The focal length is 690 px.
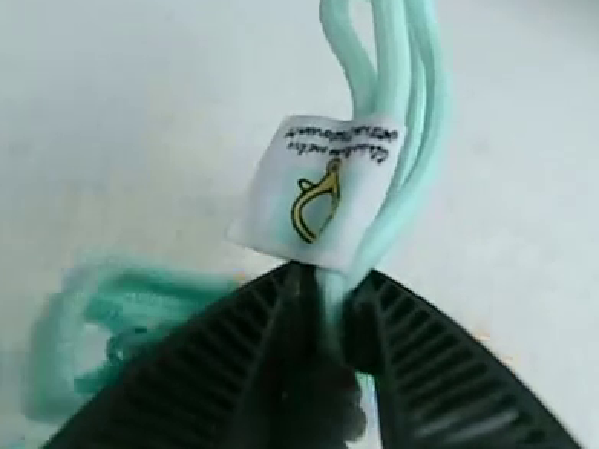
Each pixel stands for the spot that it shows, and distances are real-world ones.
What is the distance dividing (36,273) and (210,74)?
143 millimetres

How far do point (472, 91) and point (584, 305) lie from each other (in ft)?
0.467

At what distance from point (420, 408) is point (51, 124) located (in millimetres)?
335

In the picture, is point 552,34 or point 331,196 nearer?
point 331,196

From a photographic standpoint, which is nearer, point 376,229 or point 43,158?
point 376,229

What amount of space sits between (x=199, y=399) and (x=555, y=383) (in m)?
0.307

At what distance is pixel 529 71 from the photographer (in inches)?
16.61

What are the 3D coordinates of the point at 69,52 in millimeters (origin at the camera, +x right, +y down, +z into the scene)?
(-131, -98, 401)

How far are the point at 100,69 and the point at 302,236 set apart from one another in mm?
307

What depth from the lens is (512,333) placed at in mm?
368

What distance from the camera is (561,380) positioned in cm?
36.3

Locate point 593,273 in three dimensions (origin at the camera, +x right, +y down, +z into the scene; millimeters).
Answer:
(166, 28, 382)

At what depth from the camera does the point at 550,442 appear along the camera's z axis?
8.8 centimetres

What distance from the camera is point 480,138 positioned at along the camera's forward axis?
0.402 m

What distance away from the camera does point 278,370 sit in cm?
11.7

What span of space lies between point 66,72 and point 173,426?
34.2 centimetres

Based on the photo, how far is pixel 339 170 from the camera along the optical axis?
0.124 metres

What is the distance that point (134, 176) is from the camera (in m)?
0.377

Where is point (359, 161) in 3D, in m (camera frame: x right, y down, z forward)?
(0.011, -0.011, 0.121)

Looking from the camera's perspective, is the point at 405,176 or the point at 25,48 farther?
the point at 25,48

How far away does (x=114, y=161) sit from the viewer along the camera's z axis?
379 mm
